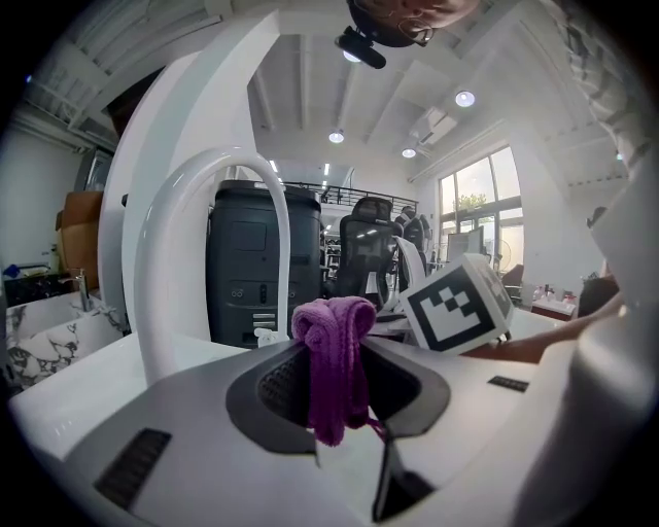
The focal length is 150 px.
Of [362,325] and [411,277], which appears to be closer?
[362,325]

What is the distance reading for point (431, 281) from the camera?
0.110 meters

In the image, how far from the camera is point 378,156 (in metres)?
5.440

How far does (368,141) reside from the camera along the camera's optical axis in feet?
16.422

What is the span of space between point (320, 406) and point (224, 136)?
0.889m

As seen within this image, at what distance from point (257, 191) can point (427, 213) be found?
22.892 feet

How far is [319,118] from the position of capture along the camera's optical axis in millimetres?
4415

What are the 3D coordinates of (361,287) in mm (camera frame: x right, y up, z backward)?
(212, -179, -1087)

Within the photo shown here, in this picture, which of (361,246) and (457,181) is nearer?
(361,246)

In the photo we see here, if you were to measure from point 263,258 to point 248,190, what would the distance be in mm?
293

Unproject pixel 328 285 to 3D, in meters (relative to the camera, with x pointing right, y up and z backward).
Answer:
(-0.025, -0.185, -1.233)

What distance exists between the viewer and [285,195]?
0.624 metres

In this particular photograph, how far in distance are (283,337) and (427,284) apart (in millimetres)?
236

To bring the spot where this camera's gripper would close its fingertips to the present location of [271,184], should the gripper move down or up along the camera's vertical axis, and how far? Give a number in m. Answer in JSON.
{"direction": "up", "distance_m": 0.137}

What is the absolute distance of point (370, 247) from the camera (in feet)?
3.423

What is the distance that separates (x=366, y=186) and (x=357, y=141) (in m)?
1.838

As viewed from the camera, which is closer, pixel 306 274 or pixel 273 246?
pixel 273 246

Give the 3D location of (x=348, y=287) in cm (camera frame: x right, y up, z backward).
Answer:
(11.8, -18.1, -110.5)

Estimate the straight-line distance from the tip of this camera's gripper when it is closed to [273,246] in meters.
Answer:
0.620

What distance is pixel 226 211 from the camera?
1.909ft

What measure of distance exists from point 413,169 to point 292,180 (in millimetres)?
5166

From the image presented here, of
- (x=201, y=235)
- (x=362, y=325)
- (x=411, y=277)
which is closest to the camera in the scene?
(x=362, y=325)

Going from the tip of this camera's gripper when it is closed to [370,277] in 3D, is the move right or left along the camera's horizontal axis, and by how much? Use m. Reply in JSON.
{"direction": "right", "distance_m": 0.265}

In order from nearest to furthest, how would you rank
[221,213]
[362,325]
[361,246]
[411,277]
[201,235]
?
[362,325], [201,235], [221,213], [411,277], [361,246]

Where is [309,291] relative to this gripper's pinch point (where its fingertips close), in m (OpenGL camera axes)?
(-0.120, -0.092, -0.649)

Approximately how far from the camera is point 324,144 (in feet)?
16.578

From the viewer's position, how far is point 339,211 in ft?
18.604
